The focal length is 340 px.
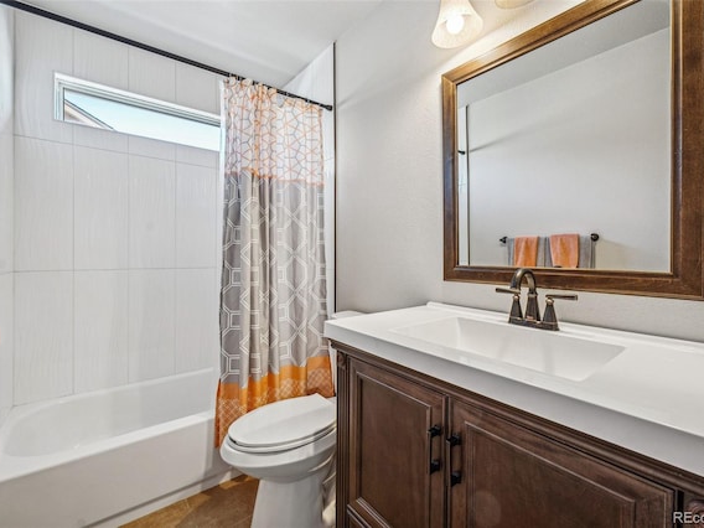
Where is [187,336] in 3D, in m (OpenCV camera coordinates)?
(-1.13, 0.50, 2.39)

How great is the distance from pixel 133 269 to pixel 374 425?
6.27ft

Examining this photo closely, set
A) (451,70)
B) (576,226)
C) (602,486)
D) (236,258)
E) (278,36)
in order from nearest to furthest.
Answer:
(602,486), (576,226), (451,70), (236,258), (278,36)

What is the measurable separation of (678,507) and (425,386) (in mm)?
483

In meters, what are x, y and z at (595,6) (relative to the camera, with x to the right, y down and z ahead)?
(0.75, -0.79, 1.04)

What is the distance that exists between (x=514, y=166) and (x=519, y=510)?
42.7 inches

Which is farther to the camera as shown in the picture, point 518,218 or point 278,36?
point 278,36

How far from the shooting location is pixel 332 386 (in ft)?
6.68

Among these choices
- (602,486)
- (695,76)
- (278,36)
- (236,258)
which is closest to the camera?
(602,486)

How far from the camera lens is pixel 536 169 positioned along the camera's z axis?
122cm

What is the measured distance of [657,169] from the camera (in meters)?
0.93

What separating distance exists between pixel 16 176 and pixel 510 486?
257 centimetres

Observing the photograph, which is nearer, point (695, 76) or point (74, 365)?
point (695, 76)

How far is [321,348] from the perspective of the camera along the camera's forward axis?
206cm

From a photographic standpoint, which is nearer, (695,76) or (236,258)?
(695,76)

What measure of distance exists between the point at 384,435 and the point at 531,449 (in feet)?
1.47

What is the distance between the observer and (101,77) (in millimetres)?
2038

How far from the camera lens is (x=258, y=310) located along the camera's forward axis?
5.87 ft

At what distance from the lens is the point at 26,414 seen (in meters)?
1.80

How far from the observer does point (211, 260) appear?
2.48 m

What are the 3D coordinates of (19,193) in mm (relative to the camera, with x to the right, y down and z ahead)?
(-1769, -372, 1852)

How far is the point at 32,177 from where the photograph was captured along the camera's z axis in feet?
6.19

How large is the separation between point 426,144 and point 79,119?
199 cm
